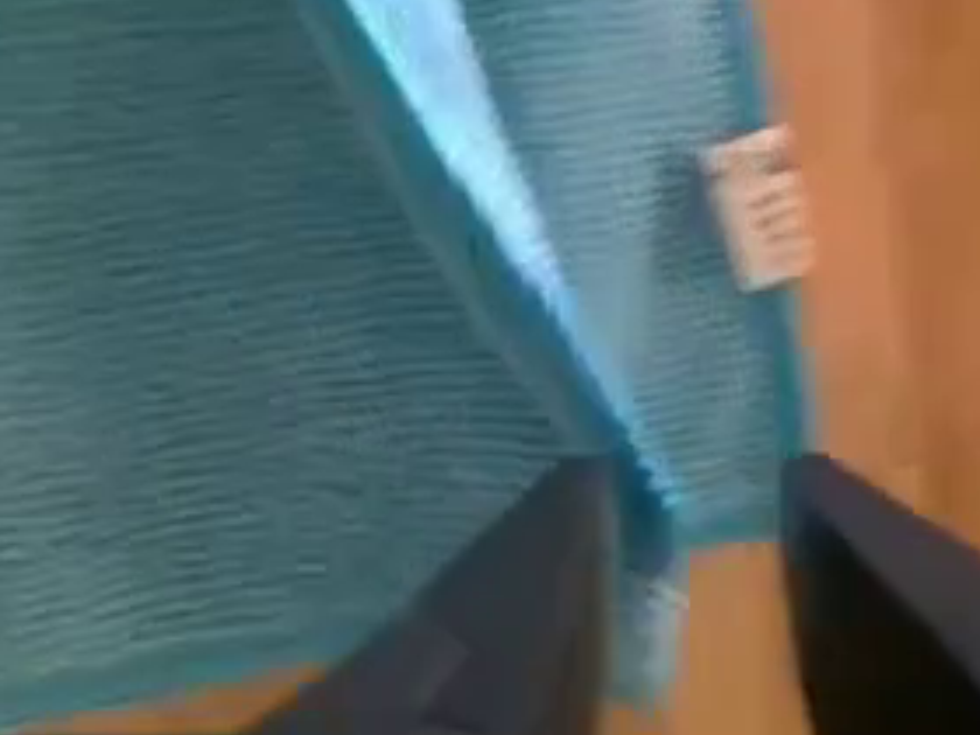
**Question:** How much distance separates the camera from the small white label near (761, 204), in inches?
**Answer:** Approximately 7 in.

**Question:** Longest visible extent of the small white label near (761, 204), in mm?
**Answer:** Approximately 23 mm.

